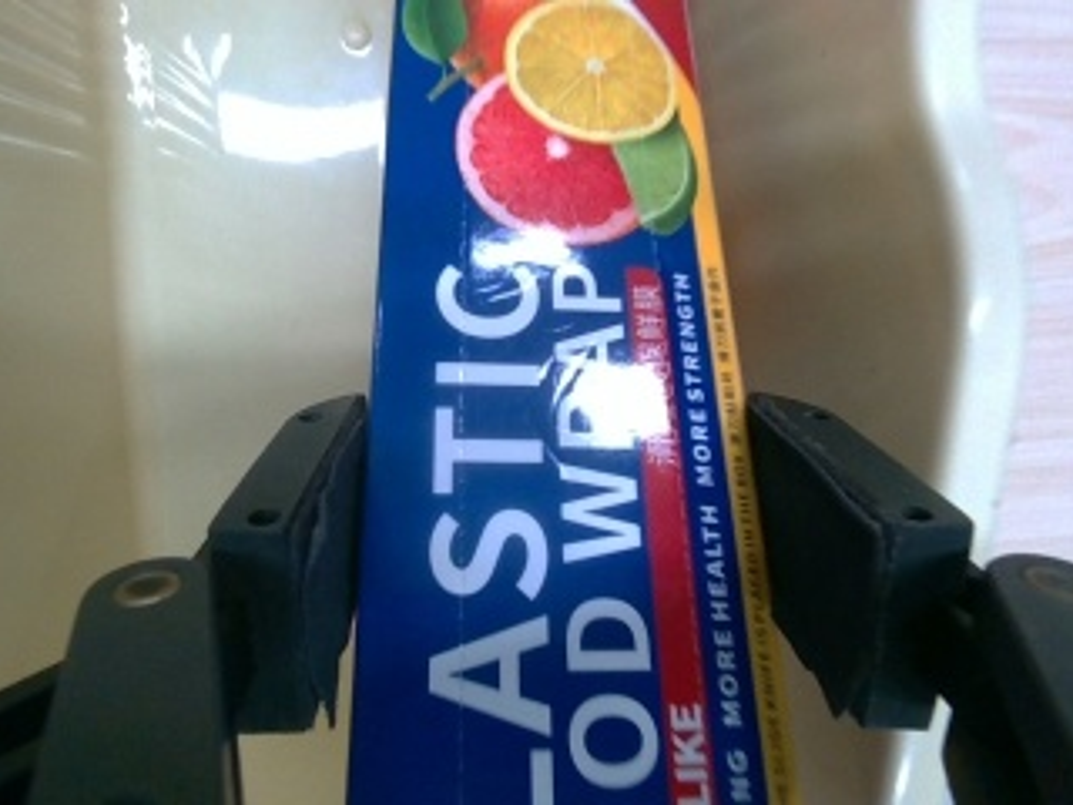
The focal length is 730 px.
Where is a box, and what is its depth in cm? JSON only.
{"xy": [568, 682], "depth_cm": 7.8}
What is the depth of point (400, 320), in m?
0.09
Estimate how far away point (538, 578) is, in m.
0.08
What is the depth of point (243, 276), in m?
0.22
